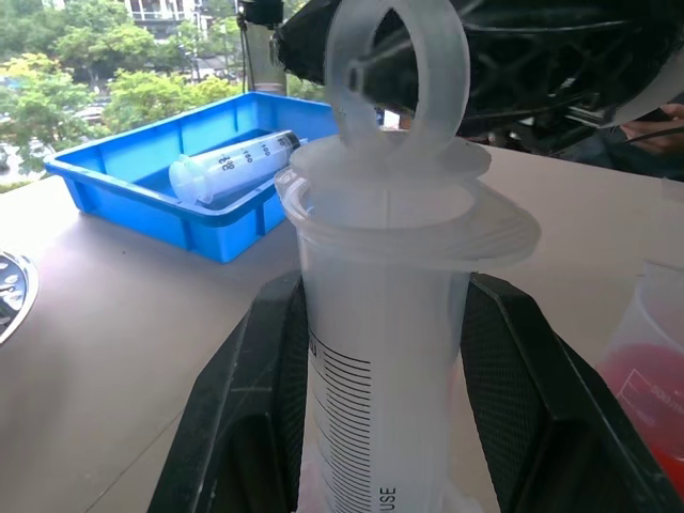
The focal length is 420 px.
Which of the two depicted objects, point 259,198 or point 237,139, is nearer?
point 259,198

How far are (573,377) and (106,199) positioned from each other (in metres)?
0.453

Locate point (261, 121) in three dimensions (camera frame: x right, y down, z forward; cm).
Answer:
(-13.0, -21.9, 67.2)

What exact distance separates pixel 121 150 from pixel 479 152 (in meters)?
0.493

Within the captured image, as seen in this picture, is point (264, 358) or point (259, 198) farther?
point (259, 198)

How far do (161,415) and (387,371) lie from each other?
217 millimetres

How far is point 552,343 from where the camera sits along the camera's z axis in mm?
66

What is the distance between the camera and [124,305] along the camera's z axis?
0.340 metres

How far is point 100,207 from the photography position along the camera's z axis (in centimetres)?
43.0

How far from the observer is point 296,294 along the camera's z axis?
8.4 centimetres

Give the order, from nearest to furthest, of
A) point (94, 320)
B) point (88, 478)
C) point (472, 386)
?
point (472, 386), point (88, 478), point (94, 320)

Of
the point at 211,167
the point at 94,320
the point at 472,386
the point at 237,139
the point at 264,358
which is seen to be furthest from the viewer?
the point at 237,139

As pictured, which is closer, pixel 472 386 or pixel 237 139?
pixel 472 386

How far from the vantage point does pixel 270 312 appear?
0.246ft

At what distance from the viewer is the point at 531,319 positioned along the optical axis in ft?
0.232

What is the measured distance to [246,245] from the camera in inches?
15.88

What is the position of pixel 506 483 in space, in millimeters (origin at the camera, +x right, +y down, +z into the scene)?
(27, 37, 69)

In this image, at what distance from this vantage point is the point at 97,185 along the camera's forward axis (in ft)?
1.328

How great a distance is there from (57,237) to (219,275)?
0.623 feet

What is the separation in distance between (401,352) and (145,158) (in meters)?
0.505

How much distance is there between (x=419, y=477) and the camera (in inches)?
3.96

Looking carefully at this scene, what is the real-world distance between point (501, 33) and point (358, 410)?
0.078 meters

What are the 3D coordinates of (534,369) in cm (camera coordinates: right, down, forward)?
(2.8, 1.6, 6.2)
